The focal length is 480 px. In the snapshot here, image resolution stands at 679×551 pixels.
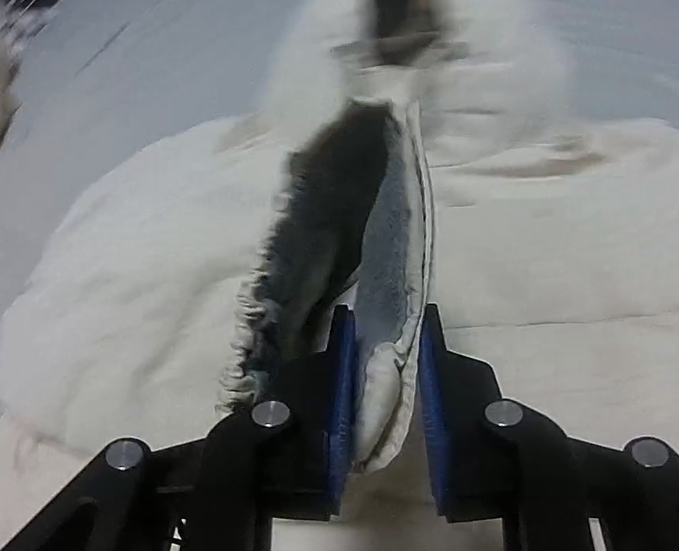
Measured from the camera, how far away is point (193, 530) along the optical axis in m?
0.060

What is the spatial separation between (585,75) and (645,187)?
0.612 ft

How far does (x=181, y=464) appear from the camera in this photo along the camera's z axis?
0.079 meters

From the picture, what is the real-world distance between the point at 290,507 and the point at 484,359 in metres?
0.178

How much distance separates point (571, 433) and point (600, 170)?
0.186 meters

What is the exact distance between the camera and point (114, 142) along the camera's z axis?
50.2cm

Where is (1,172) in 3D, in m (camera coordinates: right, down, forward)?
(-0.496, -0.125, 0.560)

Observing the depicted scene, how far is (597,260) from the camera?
0.750 feet

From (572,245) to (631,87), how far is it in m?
0.243

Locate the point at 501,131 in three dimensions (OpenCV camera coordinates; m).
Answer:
(0.114, -0.101, 0.314)

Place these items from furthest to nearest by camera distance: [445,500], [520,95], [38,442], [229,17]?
[229,17]
[520,95]
[38,442]
[445,500]

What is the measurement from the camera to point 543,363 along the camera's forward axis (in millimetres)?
218

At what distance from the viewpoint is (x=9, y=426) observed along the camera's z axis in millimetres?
268

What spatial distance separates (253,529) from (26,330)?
0.339 meters

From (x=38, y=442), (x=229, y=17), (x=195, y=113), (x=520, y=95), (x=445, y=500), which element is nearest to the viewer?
(x=445, y=500)

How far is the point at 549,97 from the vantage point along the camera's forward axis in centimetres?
31.0

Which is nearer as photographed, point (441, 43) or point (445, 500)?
point (445, 500)

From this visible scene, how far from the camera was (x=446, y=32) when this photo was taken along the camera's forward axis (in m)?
0.314

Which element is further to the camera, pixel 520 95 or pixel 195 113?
pixel 195 113

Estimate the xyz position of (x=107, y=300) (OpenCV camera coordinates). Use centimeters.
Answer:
(-17.1, 2.3, 32.6)

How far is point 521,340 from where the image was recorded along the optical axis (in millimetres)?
228

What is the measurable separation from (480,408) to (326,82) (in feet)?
1.058

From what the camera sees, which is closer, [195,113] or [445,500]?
[445,500]
